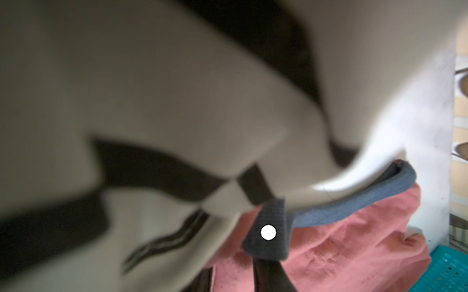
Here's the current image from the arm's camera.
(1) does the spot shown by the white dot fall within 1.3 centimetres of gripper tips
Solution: no
